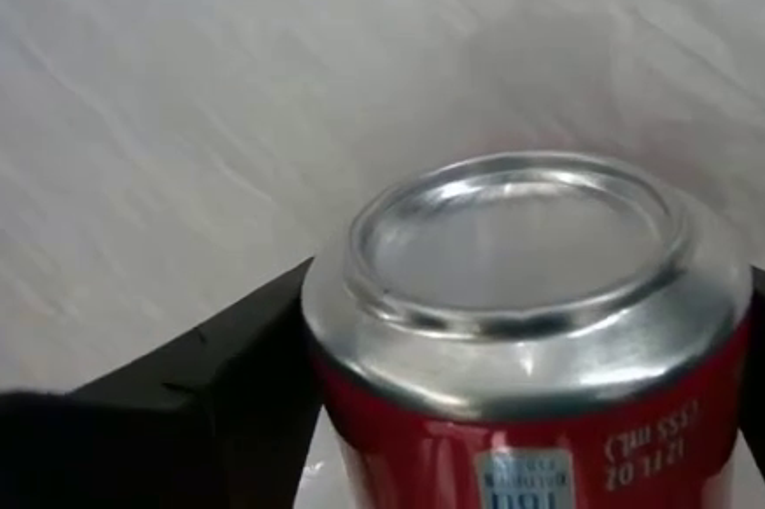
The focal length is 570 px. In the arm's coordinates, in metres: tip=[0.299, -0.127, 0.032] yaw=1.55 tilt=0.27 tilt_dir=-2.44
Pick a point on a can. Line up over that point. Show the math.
Can: pixel (527, 291)
Where the gripper would land: (520, 291)
Gap right in the picture ≈ 0.004 m
Gap up in the picture ≈ 0.010 m
Picture right, in the arm's axes = (cos(yaw), sin(yaw)) = (cos(1.55), sin(1.55)) = (0.021, 1.000)
Picture up, in the arm's axes = (-sin(yaw), cos(yaw)) = (-1.000, 0.021)
Move = gap right * picture right + gap up * picture up = 0.004 * (0.021, 1.000) + 0.010 * (-1.000, 0.021) = (-0.010, 0.004) m
Goal = tip + move = (0.299, -0.127) + (-0.010, 0.004) = (0.289, -0.123) m
Distance to move = sqrt((-0.010)^2 + 0.004^2) = 0.011 m
Lined up before moving (within 0.02 m)? 0.011 < 0.02, so yes
